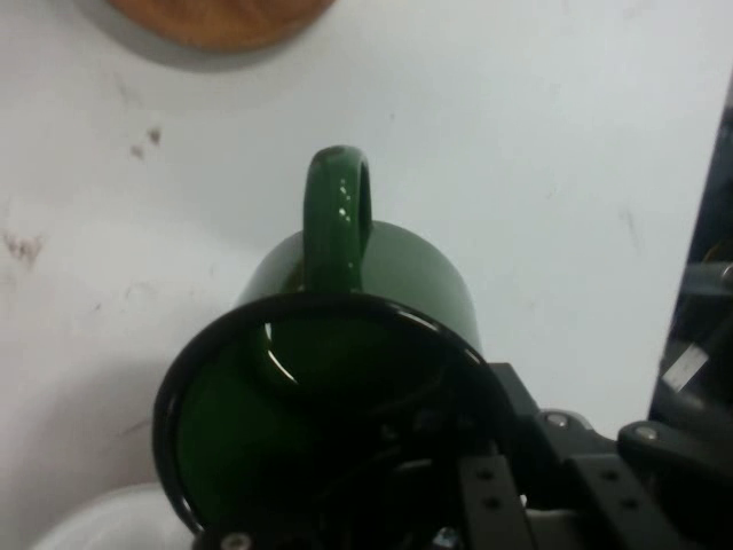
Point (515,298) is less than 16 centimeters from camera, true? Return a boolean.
False
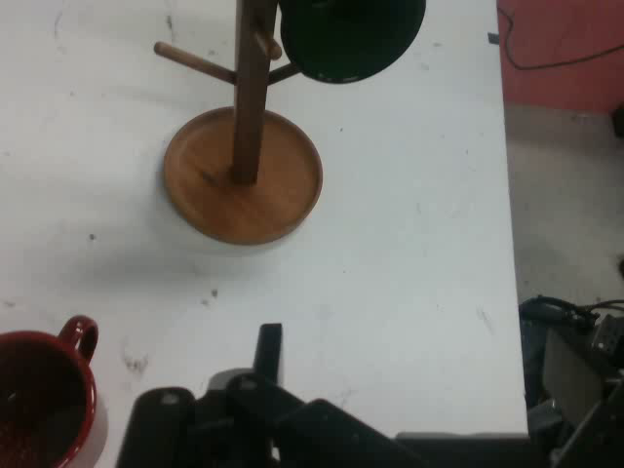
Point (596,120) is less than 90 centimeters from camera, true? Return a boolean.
False
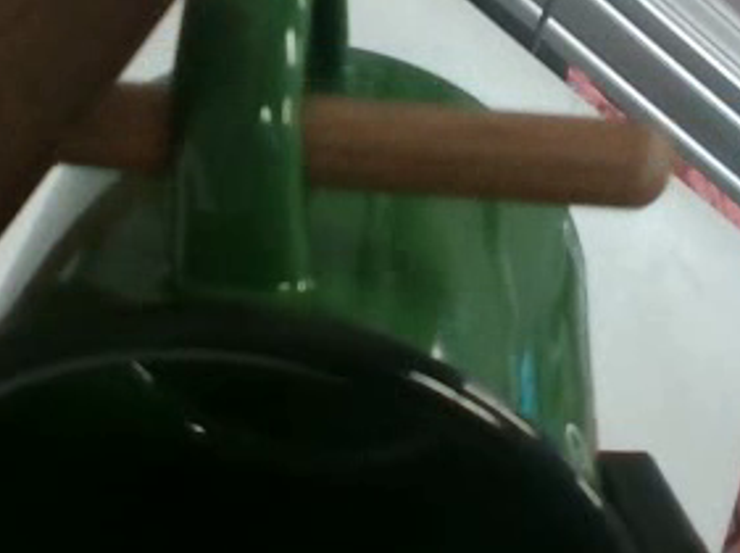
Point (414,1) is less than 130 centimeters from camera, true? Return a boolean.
True
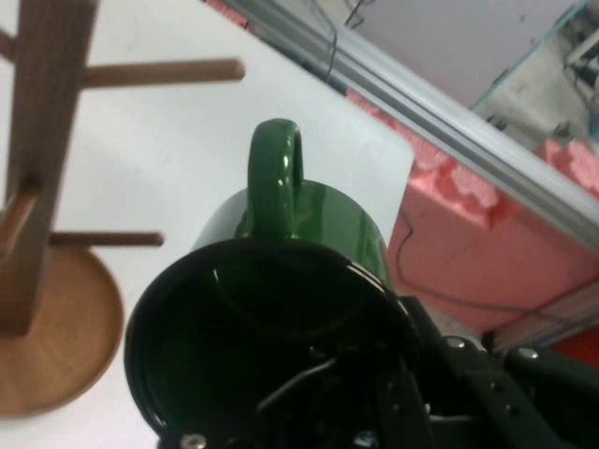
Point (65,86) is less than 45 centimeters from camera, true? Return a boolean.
True
